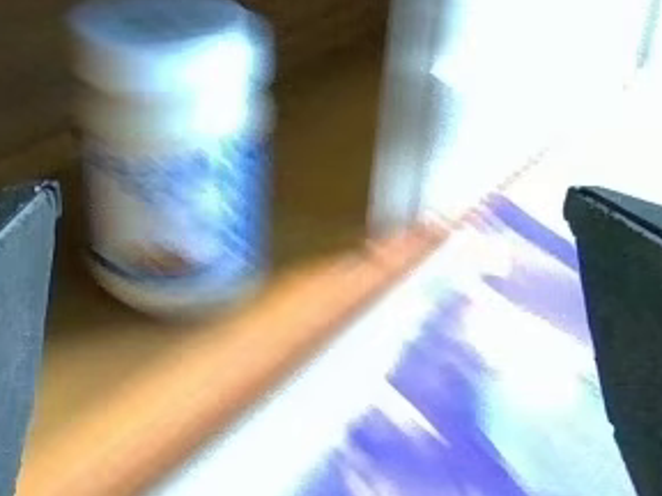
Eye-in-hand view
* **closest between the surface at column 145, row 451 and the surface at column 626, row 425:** the surface at column 626, row 425
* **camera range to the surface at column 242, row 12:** 11 in
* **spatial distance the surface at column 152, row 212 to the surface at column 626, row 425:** 8 in
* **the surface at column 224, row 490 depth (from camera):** 10 in
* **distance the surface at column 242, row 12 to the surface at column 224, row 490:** 6 in
